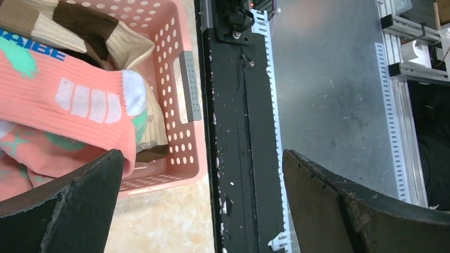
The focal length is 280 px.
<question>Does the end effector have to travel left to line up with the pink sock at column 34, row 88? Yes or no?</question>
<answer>Yes.</answer>
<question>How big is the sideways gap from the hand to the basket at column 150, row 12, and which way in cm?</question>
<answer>Left by 6.2 cm.</answer>
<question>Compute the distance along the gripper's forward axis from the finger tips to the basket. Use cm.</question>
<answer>23.2 cm.</answer>
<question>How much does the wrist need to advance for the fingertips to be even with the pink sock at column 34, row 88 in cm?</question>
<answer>8.2 cm.</answer>
